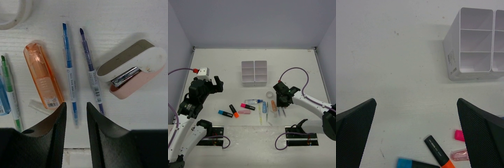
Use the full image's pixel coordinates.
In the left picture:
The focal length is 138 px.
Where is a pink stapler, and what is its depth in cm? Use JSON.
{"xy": [134, 68], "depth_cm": 13.3}
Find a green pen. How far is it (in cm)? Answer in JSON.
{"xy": [10, 94], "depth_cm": 17.2}
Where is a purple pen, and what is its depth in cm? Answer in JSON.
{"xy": [91, 70], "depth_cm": 15.4}
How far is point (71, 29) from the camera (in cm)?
13.8
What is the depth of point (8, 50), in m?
0.15
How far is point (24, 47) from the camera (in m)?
0.14
